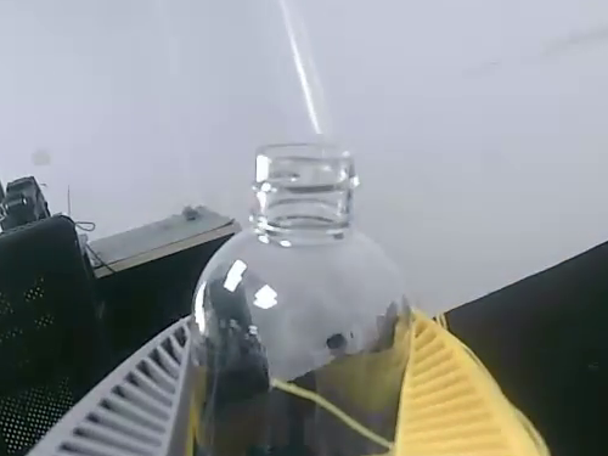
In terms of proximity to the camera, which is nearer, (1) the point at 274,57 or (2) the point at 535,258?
(2) the point at 535,258

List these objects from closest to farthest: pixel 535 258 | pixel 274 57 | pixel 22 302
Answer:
pixel 22 302 < pixel 535 258 < pixel 274 57

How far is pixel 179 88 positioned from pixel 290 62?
29.9cm

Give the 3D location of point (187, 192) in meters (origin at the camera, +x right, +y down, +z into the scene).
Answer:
(-0.281, -0.085, 1.329)

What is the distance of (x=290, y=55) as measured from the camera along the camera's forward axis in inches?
42.74

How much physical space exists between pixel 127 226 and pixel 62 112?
297 mm

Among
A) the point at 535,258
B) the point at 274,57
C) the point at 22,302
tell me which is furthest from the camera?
the point at 274,57

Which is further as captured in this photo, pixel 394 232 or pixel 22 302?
pixel 394 232

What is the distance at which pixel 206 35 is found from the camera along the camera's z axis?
3.920 feet

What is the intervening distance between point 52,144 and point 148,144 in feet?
0.688

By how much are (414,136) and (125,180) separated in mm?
714

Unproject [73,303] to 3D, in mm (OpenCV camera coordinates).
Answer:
(-160, 52, 382)

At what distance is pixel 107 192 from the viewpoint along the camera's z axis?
1.300 m

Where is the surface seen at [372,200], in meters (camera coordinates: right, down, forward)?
(0.130, -0.053, 1.050)

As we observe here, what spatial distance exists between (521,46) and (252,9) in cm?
60.0

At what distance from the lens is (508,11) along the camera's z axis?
739 millimetres

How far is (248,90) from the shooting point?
119.4 cm

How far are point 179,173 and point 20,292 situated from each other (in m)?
0.974

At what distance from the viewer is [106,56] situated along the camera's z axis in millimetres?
1206

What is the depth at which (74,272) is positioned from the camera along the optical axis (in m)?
0.375

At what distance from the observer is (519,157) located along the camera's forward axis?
0.787 meters

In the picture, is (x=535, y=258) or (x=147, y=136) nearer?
(x=535, y=258)

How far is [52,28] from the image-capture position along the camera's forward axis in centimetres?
116.5
